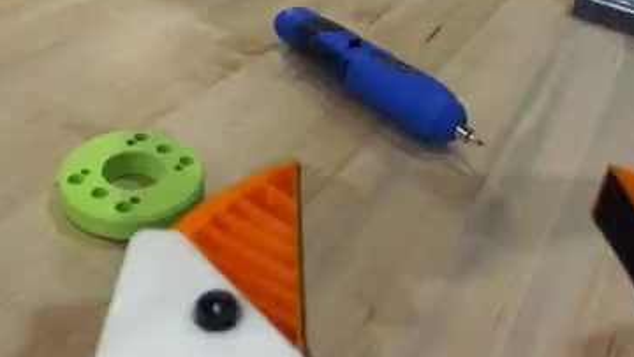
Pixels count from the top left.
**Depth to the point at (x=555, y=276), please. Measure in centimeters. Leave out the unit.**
41.4

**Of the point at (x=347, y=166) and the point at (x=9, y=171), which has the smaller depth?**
point at (x=9, y=171)

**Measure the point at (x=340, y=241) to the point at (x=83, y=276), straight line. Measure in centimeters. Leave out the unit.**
15.5

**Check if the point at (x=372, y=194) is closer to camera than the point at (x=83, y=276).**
nope

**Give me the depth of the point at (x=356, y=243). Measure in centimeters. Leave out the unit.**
40.9

